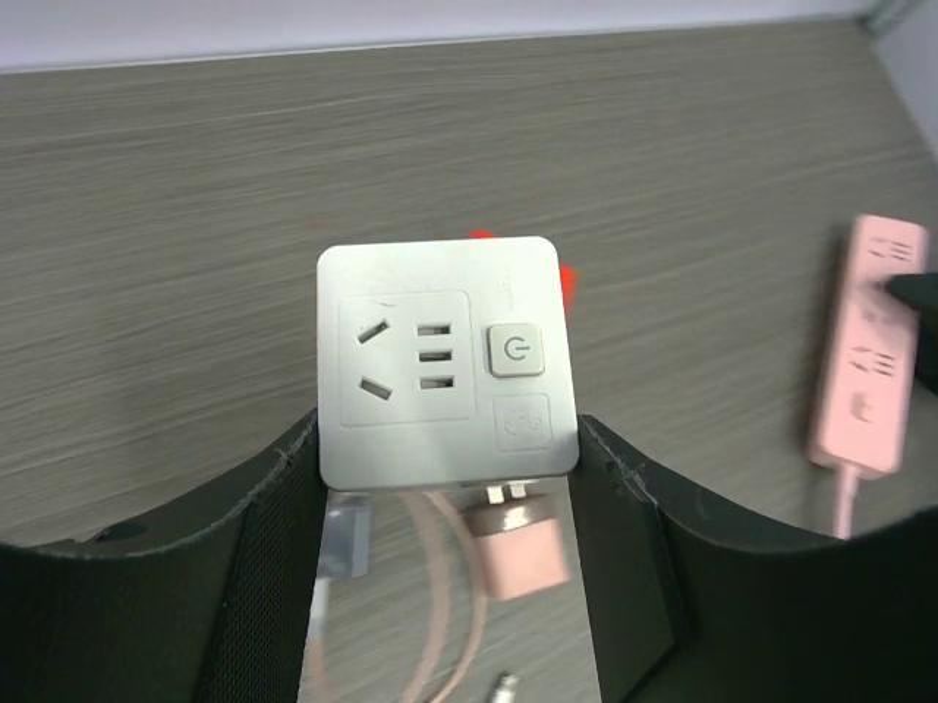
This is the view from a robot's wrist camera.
**Question:** Put a dot at the midpoint of the white plug at 444,352 and the pink plug at 858,438: is the pink plug at 858,438 to the dot's left or right?
**Answer:** right

**Question:** If someone said the white plug at 444,352 is nearer the camera than the pink plug at 858,438, would they be right or wrong?
**Answer:** right

**Question:** Explaining to a person looking back at the camera: is the white plug at 444,352 on their left or right relative to the pink plug at 858,438?
**Answer:** right

